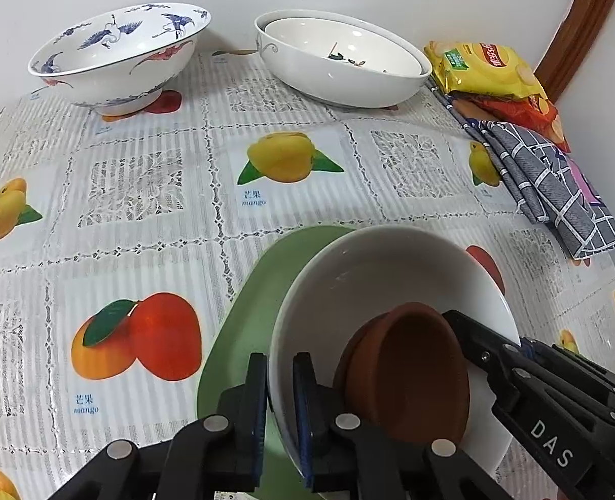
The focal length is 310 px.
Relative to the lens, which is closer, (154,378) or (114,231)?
(154,378)

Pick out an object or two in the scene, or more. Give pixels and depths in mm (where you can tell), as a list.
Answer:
- folded grey checked cloth (552, 190)
- plain white ceramic bowl (385, 271): 145 mm
- small brown terracotta dish (407, 378): 124 mm
- flat pale green plate (253, 317): 147 mm
- yellow crisp packet (486, 68): 340 mm

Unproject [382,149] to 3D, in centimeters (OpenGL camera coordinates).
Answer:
(7.1, 9.5, -27.6)

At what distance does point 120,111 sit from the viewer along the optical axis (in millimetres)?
242

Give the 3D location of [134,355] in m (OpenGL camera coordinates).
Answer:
(-0.096, -0.058, -0.147)

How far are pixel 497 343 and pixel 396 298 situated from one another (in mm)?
55

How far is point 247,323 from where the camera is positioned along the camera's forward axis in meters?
0.145

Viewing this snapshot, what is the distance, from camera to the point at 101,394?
0.131 metres

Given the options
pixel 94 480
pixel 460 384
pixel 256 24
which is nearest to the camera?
pixel 94 480

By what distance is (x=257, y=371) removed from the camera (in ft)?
0.314

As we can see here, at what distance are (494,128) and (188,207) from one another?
346 millimetres

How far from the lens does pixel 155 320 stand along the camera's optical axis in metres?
0.161

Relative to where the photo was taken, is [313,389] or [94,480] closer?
[94,480]

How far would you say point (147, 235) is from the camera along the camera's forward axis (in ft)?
0.609

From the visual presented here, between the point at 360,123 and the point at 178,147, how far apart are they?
17.1 centimetres

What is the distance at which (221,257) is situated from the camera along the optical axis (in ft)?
0.623

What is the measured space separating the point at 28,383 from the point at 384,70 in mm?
463

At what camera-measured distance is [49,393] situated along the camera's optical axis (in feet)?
0.395
